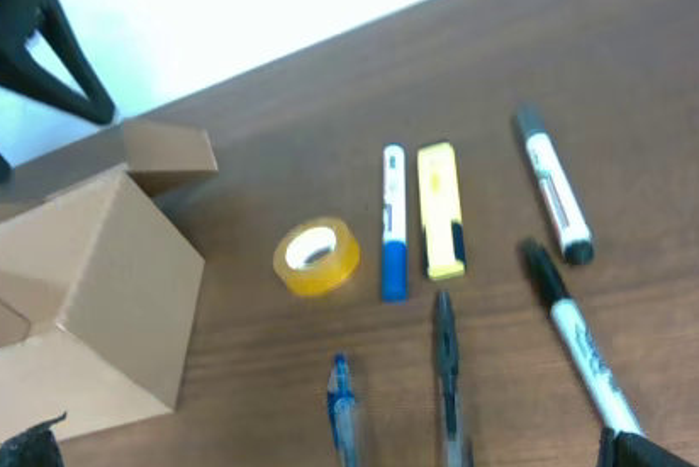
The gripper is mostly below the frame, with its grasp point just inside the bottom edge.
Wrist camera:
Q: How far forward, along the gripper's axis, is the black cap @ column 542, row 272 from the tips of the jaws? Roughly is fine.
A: Around 19 cm.
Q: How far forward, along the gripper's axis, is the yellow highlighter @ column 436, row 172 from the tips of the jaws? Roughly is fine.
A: Around 29 cm.
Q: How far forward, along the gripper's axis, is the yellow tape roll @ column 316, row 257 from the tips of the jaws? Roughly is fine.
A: Around 27 cm.
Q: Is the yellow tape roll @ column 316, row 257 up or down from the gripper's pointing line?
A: Down.
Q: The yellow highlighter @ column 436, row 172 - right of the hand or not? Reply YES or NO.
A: YES.
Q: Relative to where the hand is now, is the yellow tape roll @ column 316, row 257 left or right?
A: Left.
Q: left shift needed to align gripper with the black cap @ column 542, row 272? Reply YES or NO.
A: NO.
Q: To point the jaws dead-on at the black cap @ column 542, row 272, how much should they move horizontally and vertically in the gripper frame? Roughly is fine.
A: 11 cm to the right, 6 cm down.
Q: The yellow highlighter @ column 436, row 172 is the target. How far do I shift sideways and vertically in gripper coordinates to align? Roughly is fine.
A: 7 cm to the right, 3 cm down.
